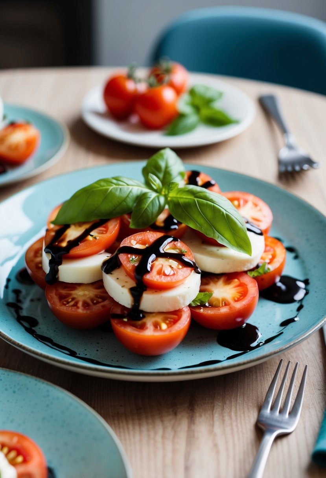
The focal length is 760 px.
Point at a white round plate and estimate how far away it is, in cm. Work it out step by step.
Pixel: (159, 137)
Opposite edges: (87, 123), (255, 112)
Apparent size = √((255 − 87)² + (123 − 112)²) = 168 px
True size ≈ 18.3 cm
Distance = focal length × true size / apparent size = 760 × 18.3 / 168 = 82.8 cm
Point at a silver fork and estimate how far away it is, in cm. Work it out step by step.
Pixel: (291, 147)
Opposite edges: (266, 94), (300, 170)
Apparent size = √((300 − 266)² + (170 − 94)²) = 83 px
True size ≈ 8.6 cm
Distance = focal length × true size / apparent size = 760 × 8.6 / 83 = 78.7 cm
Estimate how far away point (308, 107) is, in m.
0.91
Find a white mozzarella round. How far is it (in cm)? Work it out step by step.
Pixel: (151, 295)
Opposite edges: (104, 287), (194, 296)
Apparent size = √((194 − 104)² + (296 − 287)²) = 90 px
True size ≈ 5.8 cm
Distance = focal length × true size / apparent size = 760 × 5.8 / 90 = 49.0 cm
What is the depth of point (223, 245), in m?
0.53
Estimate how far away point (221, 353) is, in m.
0.50
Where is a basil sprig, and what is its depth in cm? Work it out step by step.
Pixel: (157, 199)
Opposite edges: (76, 192), (241, 216)
Apparent size = √((241 − 76)² + (216 − 192)²) = 167 px
True size ≈ 11.9 cm
Distance = focal length × true size / apparent size = 760 × 11.9 / 167 = 54.2 cm
